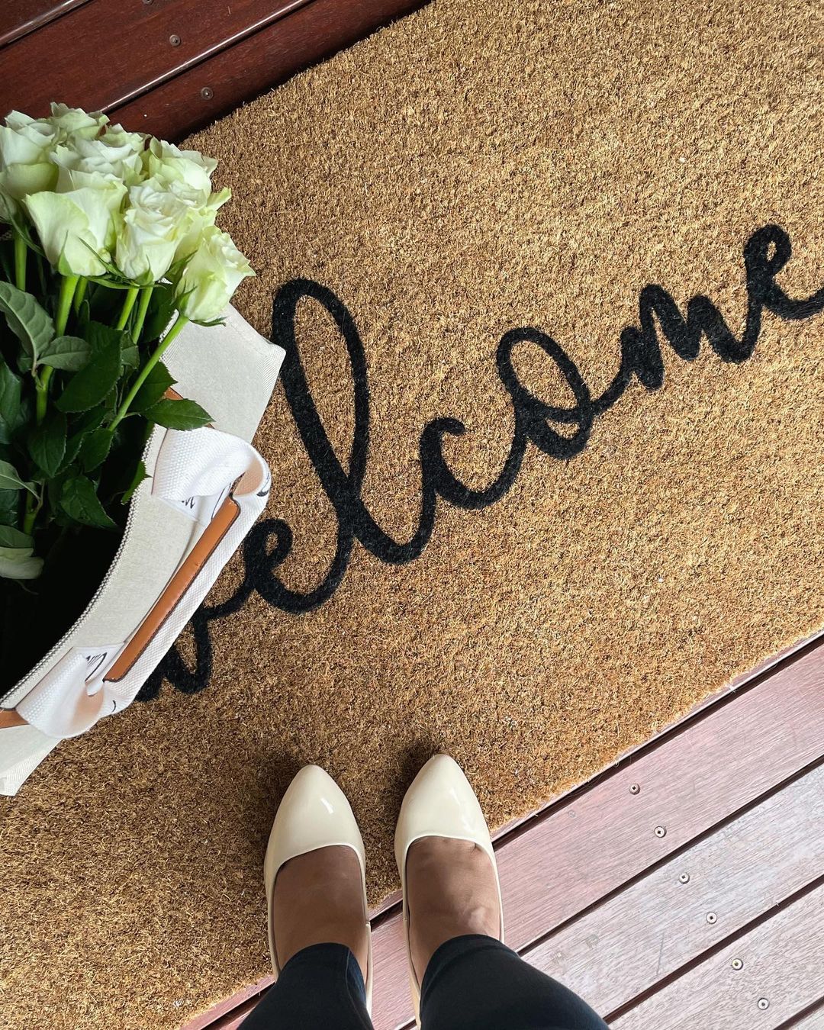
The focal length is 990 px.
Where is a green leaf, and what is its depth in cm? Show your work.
Pixel: (93, 380)
Endpoints: (66, 410), (120, 342)
Span in the image = √((120 − 66)² + (410 − 342)²) = 87 px
Actual span ≈ 4.5 cm
Distance = focal length × actual span ÷ span in the image = 990 × 4.5 ÷ 87 = 51.2 cm
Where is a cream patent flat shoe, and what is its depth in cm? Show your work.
Pixel: (440, 819)
Endpoints: (417, 1018), (448, 755)
Span in the image = √((448 − 417)² + (1018 − 755)²) = 265 px
Actual span ≈ 26.2 cm
Distance = focal length × actual span ÷ span in the image = 990 × 26.2 ÷ 265 = 97.9 cm
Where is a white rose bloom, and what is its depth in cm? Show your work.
Pixel: (150, 232)
Endpoints: (137, 281), (162, 183)
Span in the image = √((162 − 137)² + (281 − 183)²) = 101 px
Actual span ≈ 4.9 cm
Distance = focal length × actual span ÷ span in the image = 990 × 4.9 ÷ 101 = 48.0 cm
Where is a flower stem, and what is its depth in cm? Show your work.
Pixel: (59, 331)
Endpoints: (35, 423), (71, 275)
Span in the image = √((71 − 35)² + (423 − 275)²) = 152 px
Actual span ≈ 8.0 cm
Distance = focal length × actual span ÷ span in the image = 990 × 8.0 ÷ 152 = 52.1 cm
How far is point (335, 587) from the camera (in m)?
0.997
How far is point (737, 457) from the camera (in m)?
1.027
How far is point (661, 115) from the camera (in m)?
1.031
